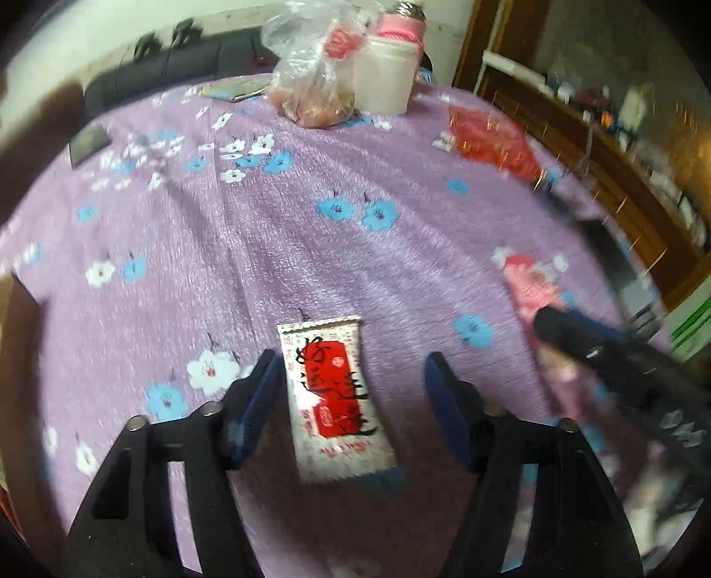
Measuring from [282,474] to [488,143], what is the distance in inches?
14.68

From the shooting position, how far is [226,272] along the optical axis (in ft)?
0.474

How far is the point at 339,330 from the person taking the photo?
0.429 ft

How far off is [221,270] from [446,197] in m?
0.179

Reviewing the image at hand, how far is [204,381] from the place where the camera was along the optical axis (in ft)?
0.366

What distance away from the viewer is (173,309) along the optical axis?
128mm

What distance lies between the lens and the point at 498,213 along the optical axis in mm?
210

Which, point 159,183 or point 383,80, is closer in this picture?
point 159,183

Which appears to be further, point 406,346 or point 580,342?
point 406,346

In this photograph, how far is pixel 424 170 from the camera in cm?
22.9

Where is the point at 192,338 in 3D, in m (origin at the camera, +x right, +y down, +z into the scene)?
(-0.082, 0.024, 0.122)

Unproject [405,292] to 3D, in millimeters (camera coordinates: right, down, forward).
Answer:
(30, 1, 152)

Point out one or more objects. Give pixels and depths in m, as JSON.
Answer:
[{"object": "purple flowered tablecloth", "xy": [276, 249], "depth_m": 0.157}]

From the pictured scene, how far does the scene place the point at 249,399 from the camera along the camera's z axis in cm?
8.0

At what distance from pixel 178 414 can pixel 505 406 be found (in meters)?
0.164

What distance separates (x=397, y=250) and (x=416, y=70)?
0.899 feet

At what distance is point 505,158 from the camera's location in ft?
0.835
